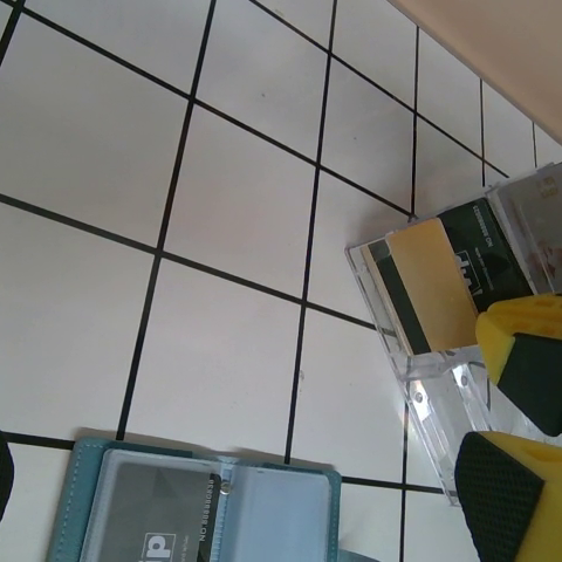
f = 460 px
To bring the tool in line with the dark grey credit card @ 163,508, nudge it left.
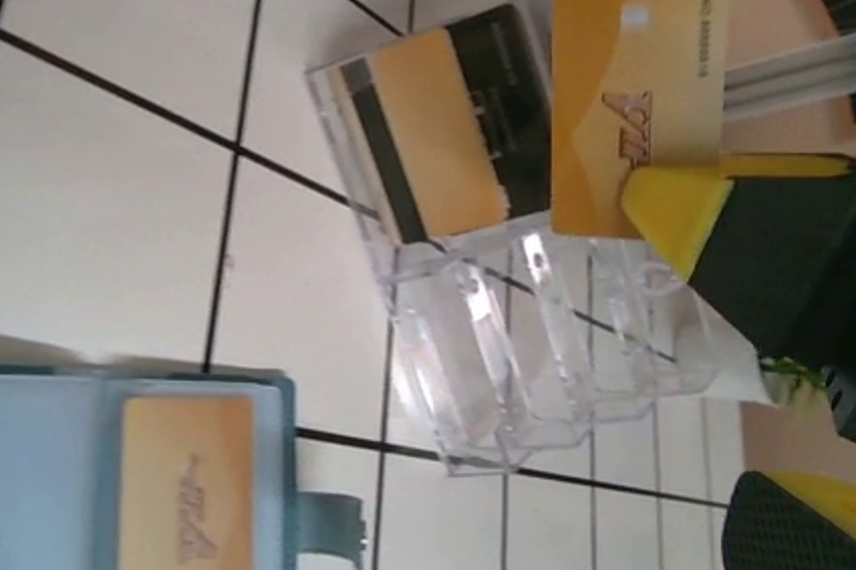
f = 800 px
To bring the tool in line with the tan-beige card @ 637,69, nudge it right.
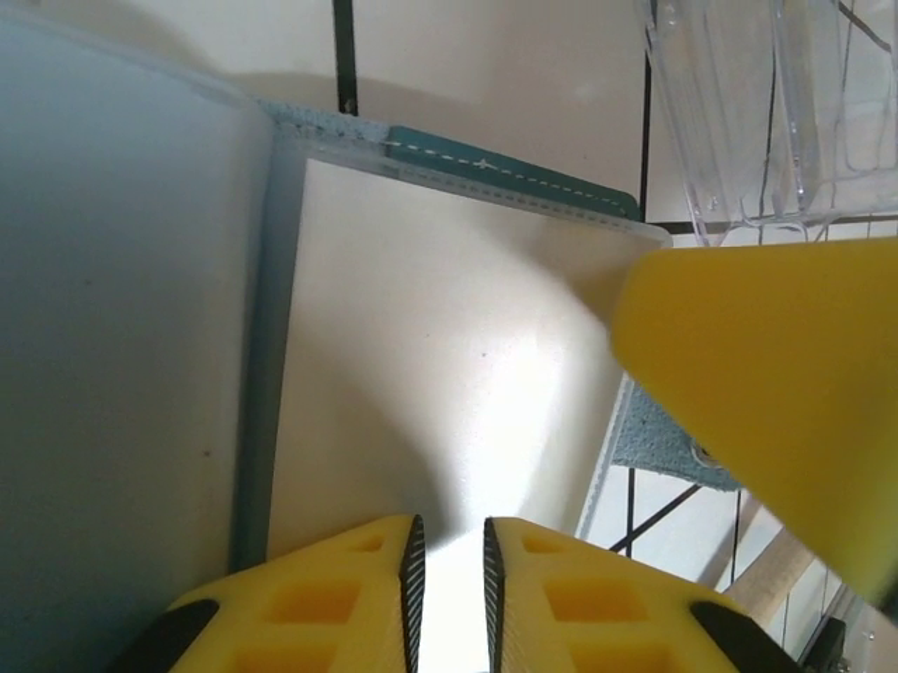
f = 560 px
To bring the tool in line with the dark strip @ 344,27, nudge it left.
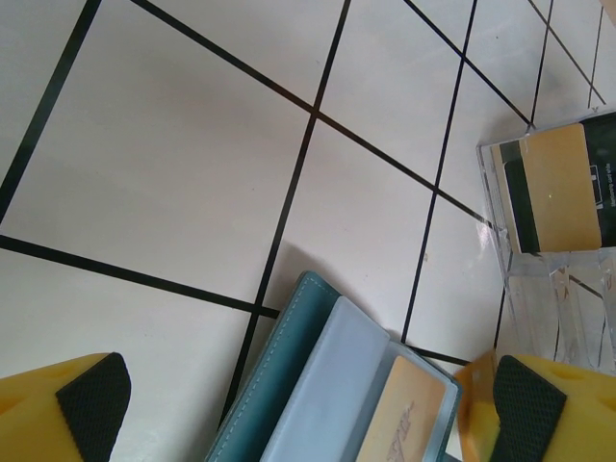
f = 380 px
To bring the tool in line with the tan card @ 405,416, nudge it right.
